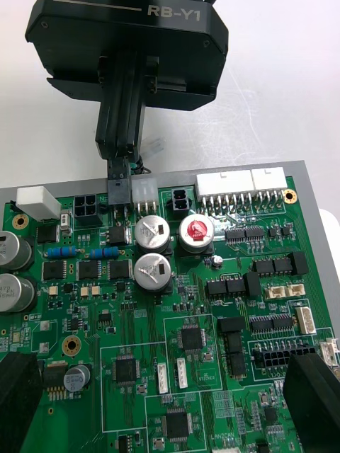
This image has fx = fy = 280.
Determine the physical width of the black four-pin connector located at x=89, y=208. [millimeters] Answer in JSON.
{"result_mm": 13}

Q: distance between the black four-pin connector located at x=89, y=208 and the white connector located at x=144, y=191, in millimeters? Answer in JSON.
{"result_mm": 31}

